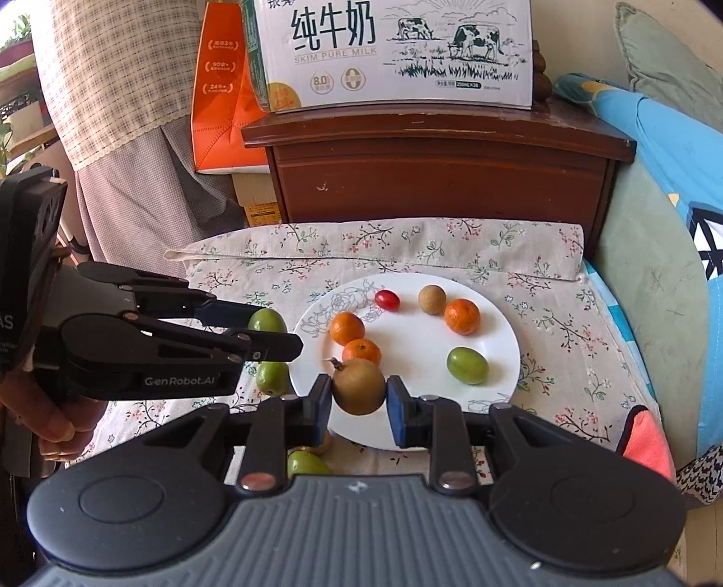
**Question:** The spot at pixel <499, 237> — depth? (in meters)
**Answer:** About 0.371 meters

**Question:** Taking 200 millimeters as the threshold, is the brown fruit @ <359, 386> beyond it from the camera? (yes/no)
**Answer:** No

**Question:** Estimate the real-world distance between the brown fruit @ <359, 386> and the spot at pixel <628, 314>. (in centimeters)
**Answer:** About 35.8 centimeters

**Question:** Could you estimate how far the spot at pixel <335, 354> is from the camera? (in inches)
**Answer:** About 11.7 inches

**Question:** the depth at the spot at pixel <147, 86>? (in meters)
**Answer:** About 0.398 meters

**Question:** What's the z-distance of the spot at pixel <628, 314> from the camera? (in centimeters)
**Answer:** About 29.9 centimeters

